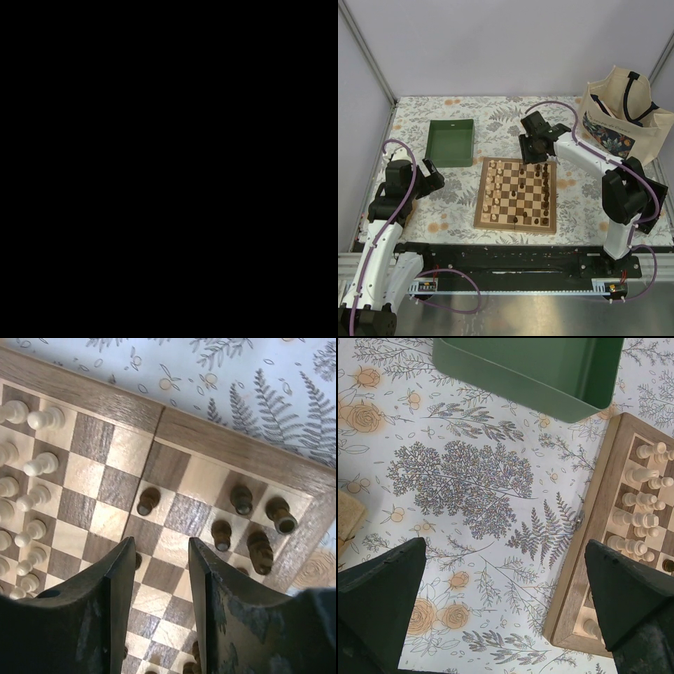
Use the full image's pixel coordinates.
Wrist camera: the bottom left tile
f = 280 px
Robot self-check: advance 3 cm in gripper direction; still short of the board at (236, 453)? Yes
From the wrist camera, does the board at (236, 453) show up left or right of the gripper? Right
